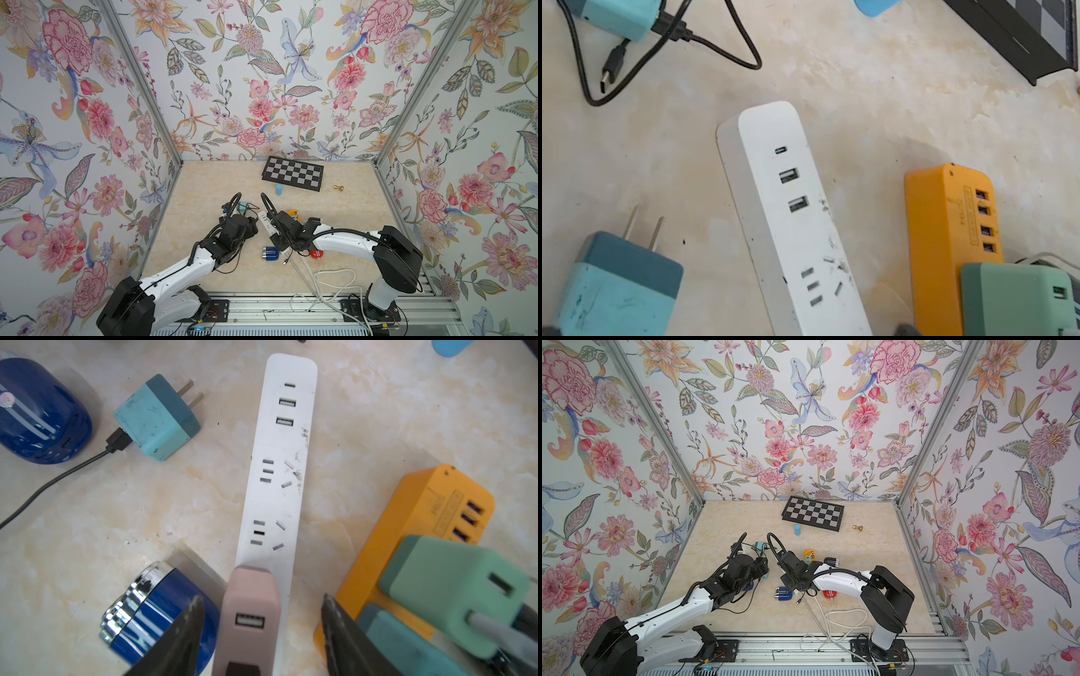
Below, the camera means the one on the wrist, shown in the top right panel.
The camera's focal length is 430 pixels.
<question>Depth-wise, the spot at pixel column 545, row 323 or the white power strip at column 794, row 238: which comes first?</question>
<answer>The spot at pixel column 545, row 323 is nearer the lens.</answer>
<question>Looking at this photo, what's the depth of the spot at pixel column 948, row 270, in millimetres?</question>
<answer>It's about 282 millimetres away.</answer>
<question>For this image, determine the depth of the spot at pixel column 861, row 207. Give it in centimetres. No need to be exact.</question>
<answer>Maybe 29 centimetres.</answer>
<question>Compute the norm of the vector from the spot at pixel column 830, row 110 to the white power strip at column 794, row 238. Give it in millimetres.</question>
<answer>It comes to 99 millimetres.</answer>
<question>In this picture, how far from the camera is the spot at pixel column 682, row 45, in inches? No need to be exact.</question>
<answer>It's roughly 9 inches from the lens.</answer>
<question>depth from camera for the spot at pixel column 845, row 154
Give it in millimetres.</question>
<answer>I'd say 290 millimetres.</answer>
